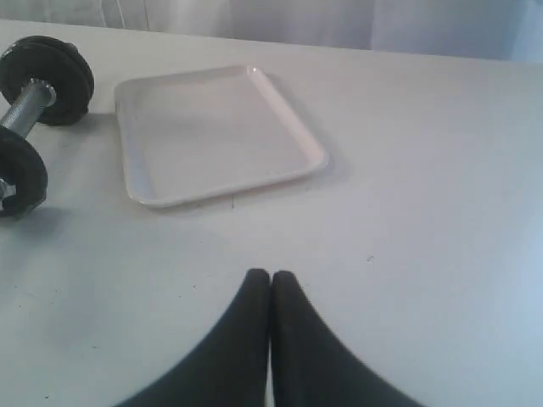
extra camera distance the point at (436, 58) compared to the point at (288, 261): 29.4 cm
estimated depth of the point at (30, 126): 38.4 cm
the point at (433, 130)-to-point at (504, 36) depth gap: 23.3 cm
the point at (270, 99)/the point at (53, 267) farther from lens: the point at (270, 99)
